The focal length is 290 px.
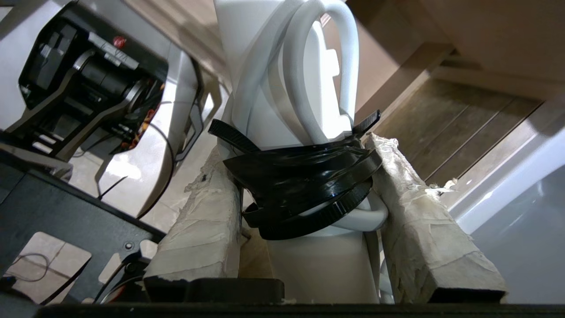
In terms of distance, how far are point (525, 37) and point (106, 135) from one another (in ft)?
3.348

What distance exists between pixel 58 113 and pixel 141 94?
0.248 meters

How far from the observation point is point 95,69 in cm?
78.5

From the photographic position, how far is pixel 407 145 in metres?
0.784

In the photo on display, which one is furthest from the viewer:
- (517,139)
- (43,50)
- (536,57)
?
(43,50)

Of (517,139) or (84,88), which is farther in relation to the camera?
(84,88)

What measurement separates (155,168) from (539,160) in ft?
3.247

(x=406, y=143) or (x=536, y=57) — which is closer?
(x=536, y=57)

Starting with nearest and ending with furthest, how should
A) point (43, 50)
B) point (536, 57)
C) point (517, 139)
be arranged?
point (536, 57) < point (517, 139) < point (43, 50)

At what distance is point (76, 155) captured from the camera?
0.906 meters

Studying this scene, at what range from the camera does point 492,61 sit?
53.7 centimetres

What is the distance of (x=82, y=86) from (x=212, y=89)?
14.19 inches

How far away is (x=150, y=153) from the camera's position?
0.894 m

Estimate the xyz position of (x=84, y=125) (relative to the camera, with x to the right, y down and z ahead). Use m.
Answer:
(-0.594, -0.109, 0.854)

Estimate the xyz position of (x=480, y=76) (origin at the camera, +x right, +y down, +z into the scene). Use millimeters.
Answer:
(432, -186, 620)

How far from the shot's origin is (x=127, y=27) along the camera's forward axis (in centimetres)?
71.3

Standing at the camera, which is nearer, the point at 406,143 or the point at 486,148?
the point at 486,148

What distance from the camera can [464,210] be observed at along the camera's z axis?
620 millimetres

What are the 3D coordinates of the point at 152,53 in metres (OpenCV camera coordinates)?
(-0.340, -0.281, 0.743)

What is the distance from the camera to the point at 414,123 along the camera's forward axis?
811 millimetres

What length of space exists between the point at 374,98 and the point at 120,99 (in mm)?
736

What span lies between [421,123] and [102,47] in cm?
86.9

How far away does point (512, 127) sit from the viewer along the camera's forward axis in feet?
1.867
